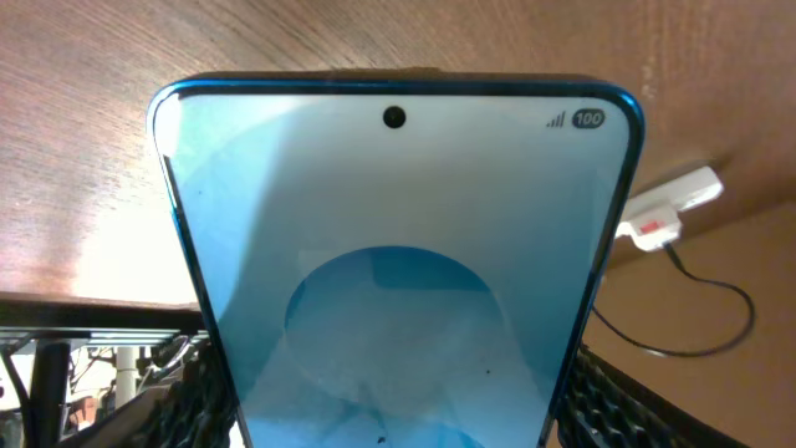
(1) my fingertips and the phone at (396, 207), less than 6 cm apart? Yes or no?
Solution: yes
